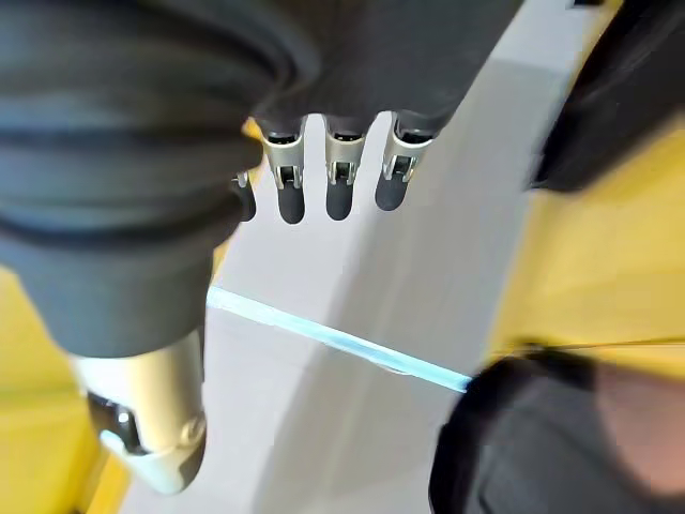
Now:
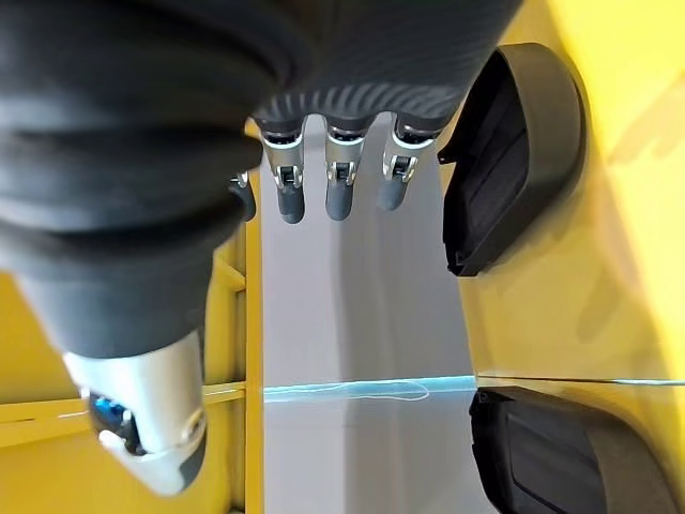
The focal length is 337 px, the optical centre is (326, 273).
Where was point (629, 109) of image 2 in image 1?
out of view
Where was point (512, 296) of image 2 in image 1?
[628, 210]
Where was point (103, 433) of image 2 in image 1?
on the gripper
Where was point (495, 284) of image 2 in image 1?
[594, 203]
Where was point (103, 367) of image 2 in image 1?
on the gripper
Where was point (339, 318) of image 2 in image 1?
[348, 256]
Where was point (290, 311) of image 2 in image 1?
[299, 228]
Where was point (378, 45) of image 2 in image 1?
on the gripper
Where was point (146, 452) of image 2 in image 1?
on the gripper
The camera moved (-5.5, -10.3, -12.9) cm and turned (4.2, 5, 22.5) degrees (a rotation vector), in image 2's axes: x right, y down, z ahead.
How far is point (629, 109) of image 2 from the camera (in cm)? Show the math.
In image 1: out of view, so can't triangulate
Depth ≈ 18.2 cm
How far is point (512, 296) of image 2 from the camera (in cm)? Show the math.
In image 1: (628, 210)
Lens distortion: small
Without the rotation = (628, 210) rotated by (-4.2, -5, -22.5) degrees = (536, 142)
Disparity in y = 142 - 296 = -154 px
Pixels from centre = 142 - 273 = -131 px
Depth = (focal length * move down - pixels from centre * move ahead) / disparity = (337 * (-10.3) - (-131) * (-12.9)) / (-154) = (-3471.1 - 1689.9) / (-154) = -5161 / (-154) = 33.5 cm
